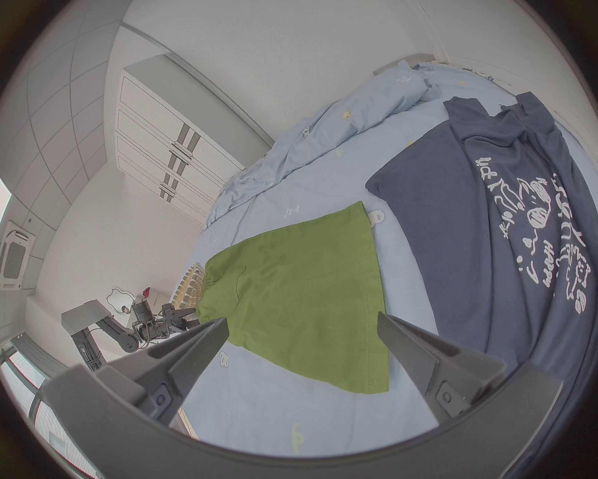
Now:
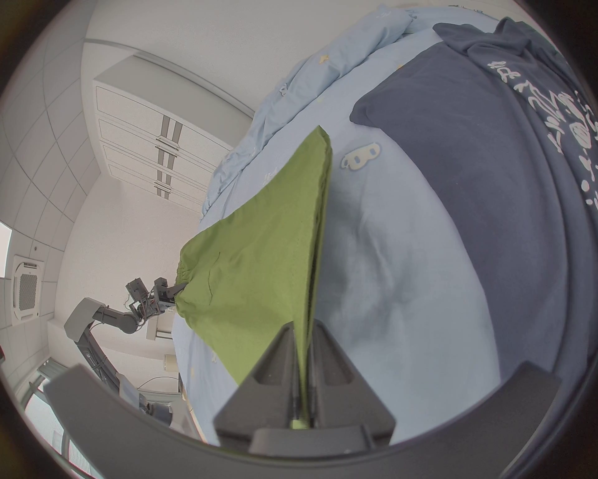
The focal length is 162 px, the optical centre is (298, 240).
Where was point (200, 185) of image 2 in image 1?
[205, 195]
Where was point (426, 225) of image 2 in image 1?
[405, 275]
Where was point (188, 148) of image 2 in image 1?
[202, 159]
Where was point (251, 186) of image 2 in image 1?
[270, 216]
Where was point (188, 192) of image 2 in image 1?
[192, 200]
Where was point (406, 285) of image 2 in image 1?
[391, 308]
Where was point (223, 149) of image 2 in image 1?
[235, 168]
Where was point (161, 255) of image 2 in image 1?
[153, 256]
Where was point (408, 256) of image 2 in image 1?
[393, 292]
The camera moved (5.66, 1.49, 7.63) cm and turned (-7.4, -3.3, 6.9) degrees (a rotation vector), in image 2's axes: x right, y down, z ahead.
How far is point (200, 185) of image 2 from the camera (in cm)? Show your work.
In image 1: (205, 195)
Lens distortion: too large to triangulate
Depth by eye ≈ 162.0 cm
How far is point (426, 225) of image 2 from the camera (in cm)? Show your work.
In image 1: (405, 275)
Lens distortion: too large to triangulate
Depth by eye ≈ 9.5 cm
